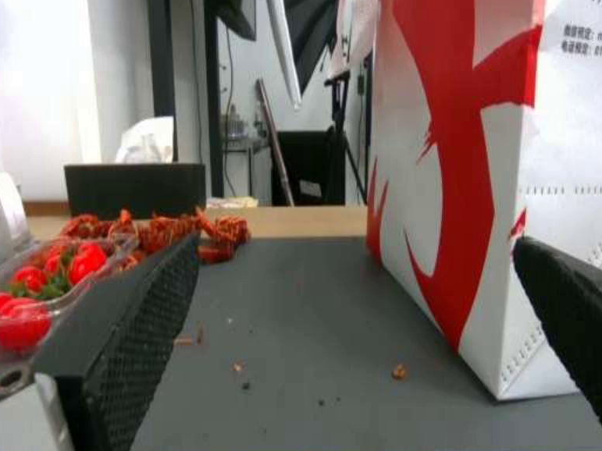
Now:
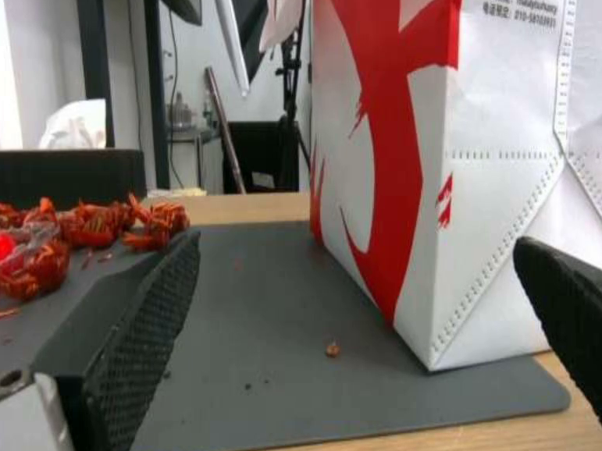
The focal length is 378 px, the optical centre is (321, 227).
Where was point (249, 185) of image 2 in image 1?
[296, 193]
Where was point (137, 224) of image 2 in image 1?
[203, 236]
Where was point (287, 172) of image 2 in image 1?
[334, 181]
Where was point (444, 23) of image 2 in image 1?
[521, 63]
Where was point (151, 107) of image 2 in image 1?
[208, 119]
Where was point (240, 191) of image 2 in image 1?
[289, 200]
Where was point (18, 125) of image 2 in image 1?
[97, 140]
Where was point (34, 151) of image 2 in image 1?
[113, 165]
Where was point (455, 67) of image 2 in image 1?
[532, 106]
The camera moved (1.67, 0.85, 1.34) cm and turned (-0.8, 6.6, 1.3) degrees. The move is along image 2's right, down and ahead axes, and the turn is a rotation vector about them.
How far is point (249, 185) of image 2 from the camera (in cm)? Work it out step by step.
Match in image 1: (296, 193)
Lens distortion: small, but non-square pixels can throw off triangulation
Estimated depth ~ 258.3 cm
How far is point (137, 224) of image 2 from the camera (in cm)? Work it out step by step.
Match in image 1: (203, 236)
Lens distortion: small
Corrected for the turn = (203, 236) rotated by (0.8, -6.6, -1.3) degrees = (153, 234)
Shift in x = 153 - 137 = 16 px
Pixels from centre = 153 - 321 = -168 px
Depth = (focal length * move right - pixels from centre * move ahead) / shift = (378 * 1.67 - (-168) * 1.34) / 16 = (631.26 - (-225.12)) / 16 = 856.38 / 16 = 53.5 cm
